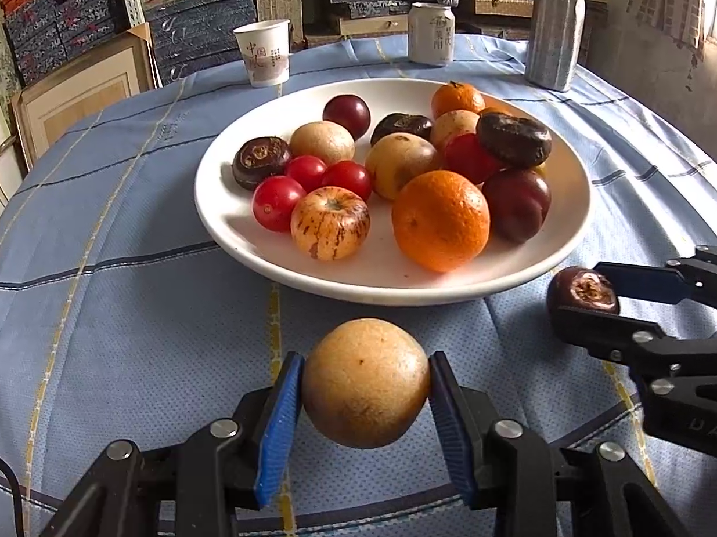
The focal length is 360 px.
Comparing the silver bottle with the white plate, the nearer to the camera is the white plate.
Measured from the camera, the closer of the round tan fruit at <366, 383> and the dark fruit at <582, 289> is the round tan fruit.
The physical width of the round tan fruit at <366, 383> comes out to 4.3 cm.
